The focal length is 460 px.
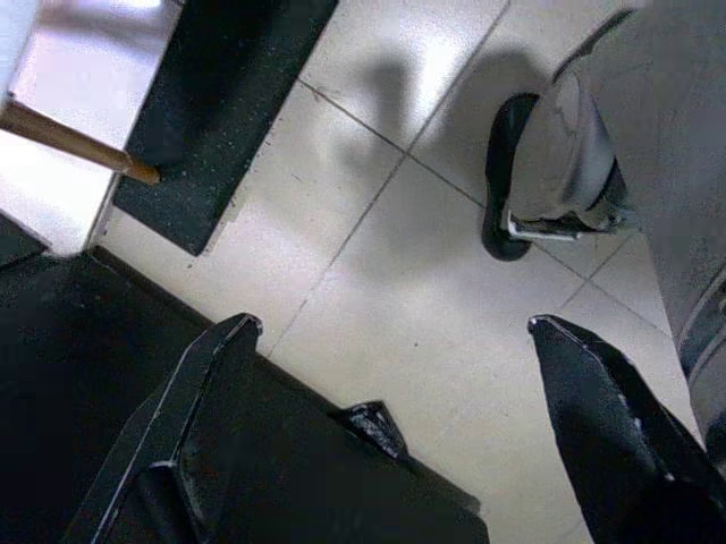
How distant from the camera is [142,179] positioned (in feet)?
1.964

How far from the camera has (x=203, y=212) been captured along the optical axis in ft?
2.085

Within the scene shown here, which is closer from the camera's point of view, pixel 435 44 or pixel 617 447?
pixel 617 447

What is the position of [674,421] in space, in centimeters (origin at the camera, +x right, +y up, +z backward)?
(4.8, -2.4, -7.2)

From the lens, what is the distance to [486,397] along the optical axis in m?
0.702

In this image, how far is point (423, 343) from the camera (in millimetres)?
683

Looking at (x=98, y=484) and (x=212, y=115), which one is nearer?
(x=98, y=484)

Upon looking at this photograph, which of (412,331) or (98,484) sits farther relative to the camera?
(412,331)

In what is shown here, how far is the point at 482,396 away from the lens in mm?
701

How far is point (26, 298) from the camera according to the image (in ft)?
1.734

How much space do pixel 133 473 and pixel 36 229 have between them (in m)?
0.743

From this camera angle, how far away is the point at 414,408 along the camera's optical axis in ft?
2.363

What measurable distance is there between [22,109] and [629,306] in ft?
2.339

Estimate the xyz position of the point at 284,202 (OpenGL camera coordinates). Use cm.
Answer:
(-11.3, 9.3, -63.6)

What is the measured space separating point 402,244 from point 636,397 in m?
0.562

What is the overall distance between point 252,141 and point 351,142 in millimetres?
128

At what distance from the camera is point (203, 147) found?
60.7 cm

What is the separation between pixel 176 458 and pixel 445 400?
68.4 cm

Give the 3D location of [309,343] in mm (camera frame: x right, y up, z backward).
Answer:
(-87, -112, -704)

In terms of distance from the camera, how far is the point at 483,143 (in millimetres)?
583

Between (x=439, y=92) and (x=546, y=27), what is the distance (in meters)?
0.134
